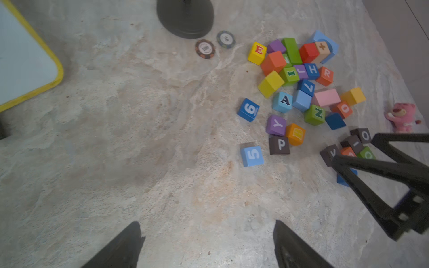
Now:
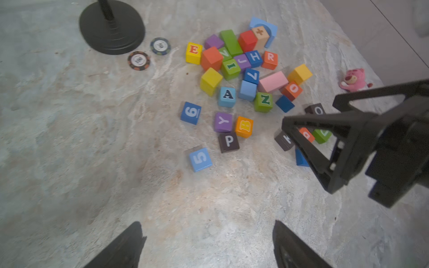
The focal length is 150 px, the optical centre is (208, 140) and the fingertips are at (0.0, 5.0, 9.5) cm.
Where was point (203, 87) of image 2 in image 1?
[262, 87]
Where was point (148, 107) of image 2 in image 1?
[209, 95]
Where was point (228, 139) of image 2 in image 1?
[280, 143]
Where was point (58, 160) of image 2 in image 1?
[124, 126]
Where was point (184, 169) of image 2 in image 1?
[235, 161]
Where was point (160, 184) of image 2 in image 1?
[212, 171]
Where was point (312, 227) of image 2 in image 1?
[344, 244]
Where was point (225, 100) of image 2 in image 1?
[282, 105]
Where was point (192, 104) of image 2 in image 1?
[251, 102]
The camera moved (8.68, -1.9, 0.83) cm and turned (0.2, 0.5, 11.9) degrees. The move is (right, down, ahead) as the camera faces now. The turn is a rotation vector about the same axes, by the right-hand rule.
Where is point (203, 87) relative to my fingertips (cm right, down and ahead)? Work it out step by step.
In image 1: (262, 87)
Lens distortion: small
With the camera's turn undone = (262, 87) rotated by (-0.2, -0.5, -11.9) degrees = (248, 78)
Shift in x = 248 - 203 = 45 px
Pixels from centre = 248 - 208 = 40 px
Depth = (focal length × move right - pixels from centre × move ahead) / shift = (150 × 8.68 - 40 × 0.83) / 45 = (1302 - 33.2) / 45 = 1268.8 / 45 = 28.2 cm
Right of the camera ≈ -1.0 cm
Down from the camera ≈ -9.4 cm
Offset = (right, down, depth) - fingertips = (-1.0, -9.4, 28.2) - (0.0, 5.0, 9.5) = (-1.0, -14.4, 18.7) cm
Between the fingers? no
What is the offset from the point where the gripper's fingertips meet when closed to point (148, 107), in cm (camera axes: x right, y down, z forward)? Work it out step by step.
In image 1: (209, 95)
Lens distortion: small
With the camera's turn undone = (209, 95) rotated by (-0.2, -0.5, -11.9) degrees = (198, 96)
Shift in x = 198 - 148 = 50 px
Pixels from centre = 198 - 208 = -10 px
Depth = (focal length × move right - pixels from centre × move ahead) / shift = (150 × 8.68 - (-10) × 0.83) / 50 = (1302 - (-8.3)) / 50 = 1310.3 / 50 = 26.2 cm
Right of the camera ≈ -10.4 cm
Down from the camera ≈ -5.4 cm
Offset = (right, down, depth) - fingertips = (-10.4, -5.4, 26.2) - (0.0, 5.0, 9.5) = (-10.4, -10.4, 16.7) cm
Between the fingers? no
